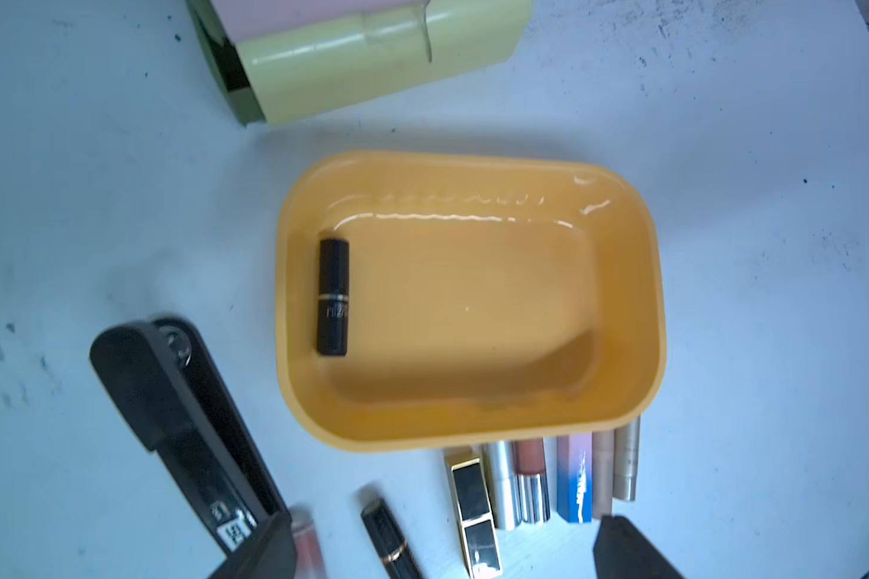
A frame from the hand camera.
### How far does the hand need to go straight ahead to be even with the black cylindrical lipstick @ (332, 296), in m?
Roughly 0.179m.

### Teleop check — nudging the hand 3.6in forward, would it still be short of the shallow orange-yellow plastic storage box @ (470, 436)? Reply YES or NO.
YES

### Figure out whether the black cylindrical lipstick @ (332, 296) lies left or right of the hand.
The answer is left.

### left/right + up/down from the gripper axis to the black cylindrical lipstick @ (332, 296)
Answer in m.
To center the black cylindrical lipstick @ (332, 296) on the tool axis, the gripper moves 0.084m left and 0.024m down.

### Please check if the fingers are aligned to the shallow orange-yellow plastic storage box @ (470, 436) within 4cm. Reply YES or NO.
NO

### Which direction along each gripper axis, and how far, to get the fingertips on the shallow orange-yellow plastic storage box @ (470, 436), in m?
The gripper should go 0.007m right, 0.081m down and 0.118m forward.

